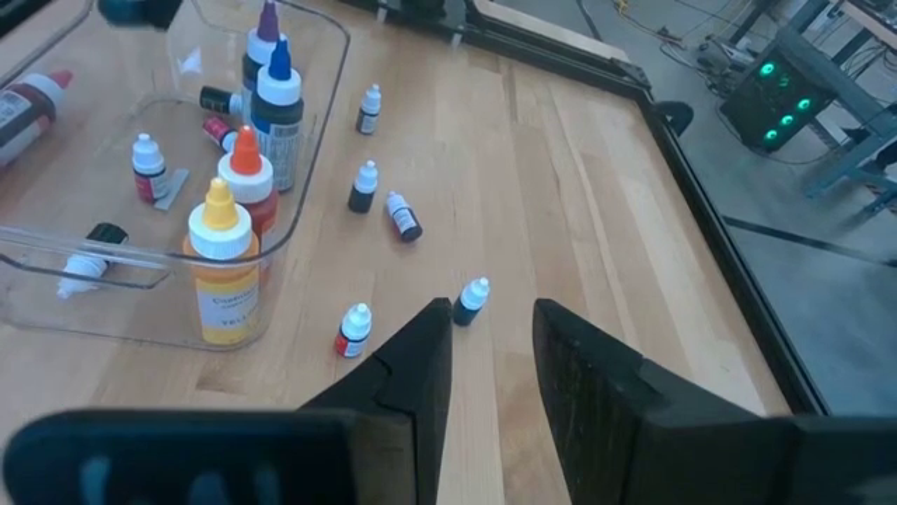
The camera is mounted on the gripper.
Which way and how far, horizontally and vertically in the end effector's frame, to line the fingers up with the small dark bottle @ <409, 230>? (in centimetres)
Go 4.2 cm to the left and 5.6 cm down.
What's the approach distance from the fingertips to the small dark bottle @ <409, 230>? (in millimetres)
Around 250 mm forward.
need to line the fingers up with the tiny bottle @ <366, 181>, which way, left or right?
Left.
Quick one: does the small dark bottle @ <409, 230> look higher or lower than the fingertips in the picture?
In the picture, the small dark bottle @ <409, 230> appears higher than the fingertips.
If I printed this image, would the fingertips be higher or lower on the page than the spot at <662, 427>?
The fingertips are higher in the image.
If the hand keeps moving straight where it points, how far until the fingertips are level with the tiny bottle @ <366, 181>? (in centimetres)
Around 25.7 cm forward.
